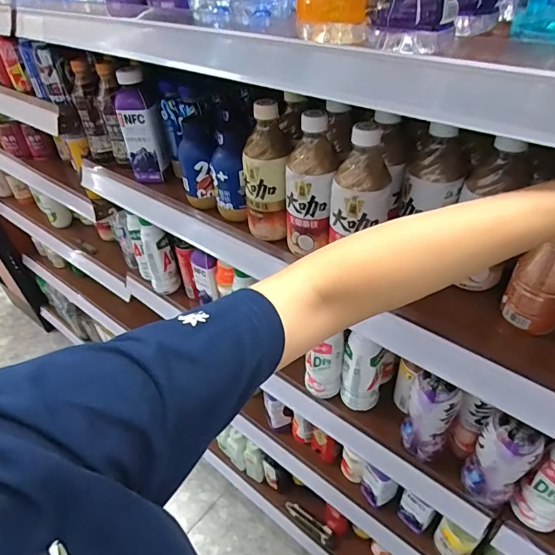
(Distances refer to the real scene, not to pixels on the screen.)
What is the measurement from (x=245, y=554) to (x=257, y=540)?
0.182 feet

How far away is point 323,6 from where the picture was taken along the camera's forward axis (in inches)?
13.27

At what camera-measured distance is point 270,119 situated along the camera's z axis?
524 millimetres

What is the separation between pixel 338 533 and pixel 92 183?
1.122m

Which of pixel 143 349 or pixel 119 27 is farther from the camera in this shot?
pixel 119 27

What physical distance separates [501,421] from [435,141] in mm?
347

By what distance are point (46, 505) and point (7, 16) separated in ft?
2.949

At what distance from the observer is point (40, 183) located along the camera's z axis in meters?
1.152

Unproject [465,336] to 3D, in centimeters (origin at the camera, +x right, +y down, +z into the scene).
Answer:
(23.6, 7.4, 52.4)

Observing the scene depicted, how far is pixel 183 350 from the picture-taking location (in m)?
0.232

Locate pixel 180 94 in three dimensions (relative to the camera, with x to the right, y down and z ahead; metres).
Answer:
(-0.159, -0.300, 0.684)

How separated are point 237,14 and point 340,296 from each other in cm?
36.4

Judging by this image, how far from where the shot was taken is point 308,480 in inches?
42.52

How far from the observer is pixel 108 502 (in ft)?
0.652

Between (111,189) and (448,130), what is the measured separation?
690mm

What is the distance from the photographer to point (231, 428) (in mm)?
1265

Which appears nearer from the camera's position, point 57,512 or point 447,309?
point 57,512

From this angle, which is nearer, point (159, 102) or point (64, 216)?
point (159, 102)

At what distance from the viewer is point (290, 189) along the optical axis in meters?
0.521

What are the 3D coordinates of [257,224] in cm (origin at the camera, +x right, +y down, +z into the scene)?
(-2.8, -7.5, 59.7)

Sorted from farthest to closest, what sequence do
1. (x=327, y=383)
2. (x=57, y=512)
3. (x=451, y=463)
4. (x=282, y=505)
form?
(x=282, y=505) > (x=327, y=383) > (x=451, y=463) > (x=57, y=512)

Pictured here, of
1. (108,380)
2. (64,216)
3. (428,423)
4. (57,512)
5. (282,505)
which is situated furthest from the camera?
(64,216)

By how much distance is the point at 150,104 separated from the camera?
0.707 metres
